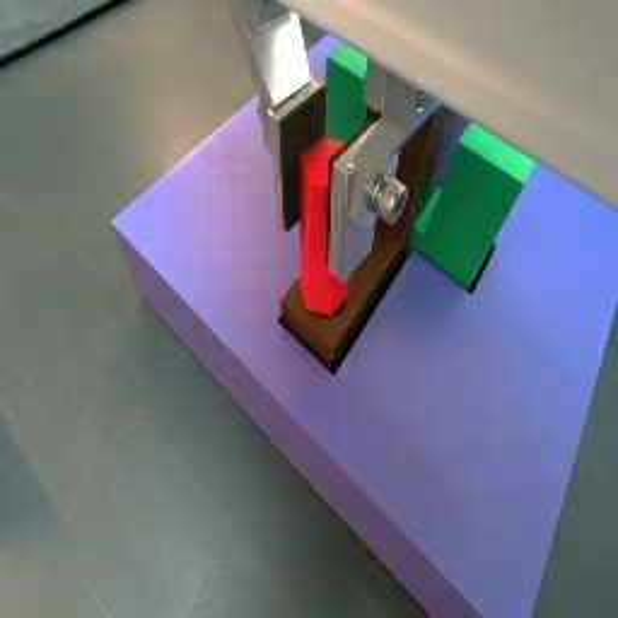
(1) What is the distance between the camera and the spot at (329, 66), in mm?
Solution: About 182 millimetres
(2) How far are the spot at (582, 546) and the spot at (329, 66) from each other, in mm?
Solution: About 229 millimetres
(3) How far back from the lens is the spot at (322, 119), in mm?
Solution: About 146 millimetres
